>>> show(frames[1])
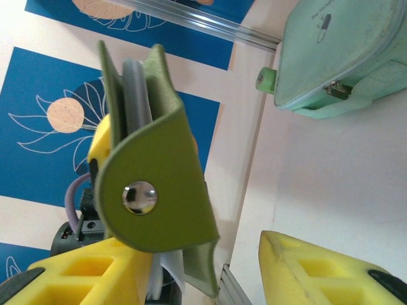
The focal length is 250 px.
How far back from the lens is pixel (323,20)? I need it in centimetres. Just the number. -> 37.1
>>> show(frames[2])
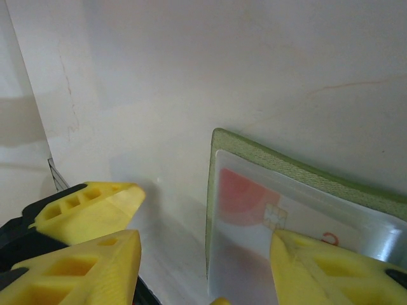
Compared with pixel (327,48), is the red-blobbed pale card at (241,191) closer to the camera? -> no
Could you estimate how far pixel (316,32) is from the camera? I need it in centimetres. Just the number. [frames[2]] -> 7.3
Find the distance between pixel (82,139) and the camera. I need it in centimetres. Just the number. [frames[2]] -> 28.5
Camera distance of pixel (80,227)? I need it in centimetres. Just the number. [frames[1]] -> 18.3
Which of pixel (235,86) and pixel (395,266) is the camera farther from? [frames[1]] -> pixel (235,86)
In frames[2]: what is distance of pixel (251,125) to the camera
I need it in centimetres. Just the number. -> 10.1
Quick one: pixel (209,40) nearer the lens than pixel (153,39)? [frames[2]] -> yes
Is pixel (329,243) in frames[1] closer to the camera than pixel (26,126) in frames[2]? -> yes
